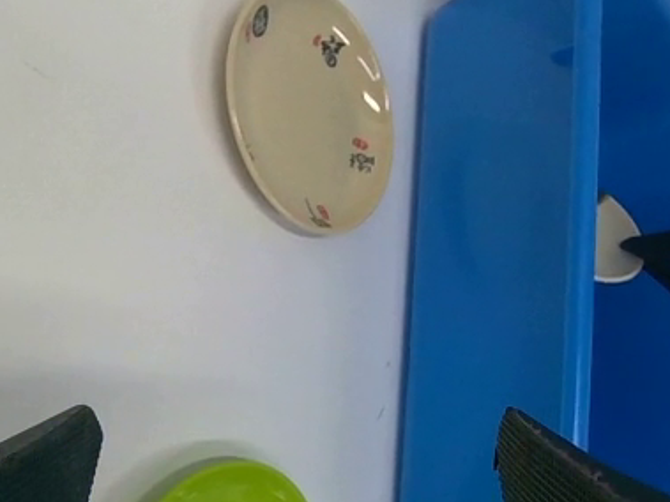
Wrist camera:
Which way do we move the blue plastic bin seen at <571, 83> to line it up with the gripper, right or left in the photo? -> left
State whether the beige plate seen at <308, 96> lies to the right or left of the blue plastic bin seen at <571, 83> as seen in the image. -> left
